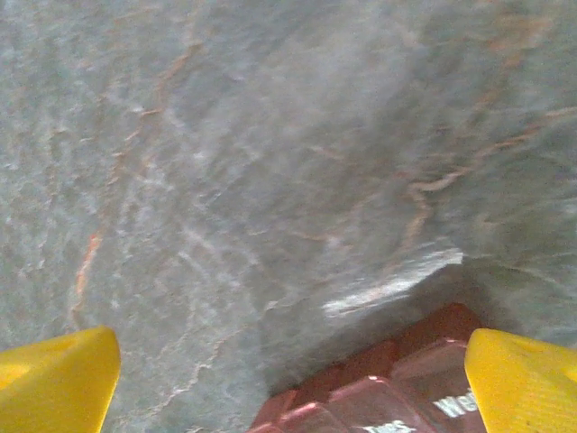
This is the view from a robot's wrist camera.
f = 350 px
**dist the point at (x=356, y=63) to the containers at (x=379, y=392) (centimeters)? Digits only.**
10.5

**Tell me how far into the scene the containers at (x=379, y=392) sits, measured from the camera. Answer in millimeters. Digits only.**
117

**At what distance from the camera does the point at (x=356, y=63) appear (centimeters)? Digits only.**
10.1

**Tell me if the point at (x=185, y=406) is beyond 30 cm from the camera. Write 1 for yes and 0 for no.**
0

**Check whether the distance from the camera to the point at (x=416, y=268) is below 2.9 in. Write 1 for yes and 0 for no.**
0

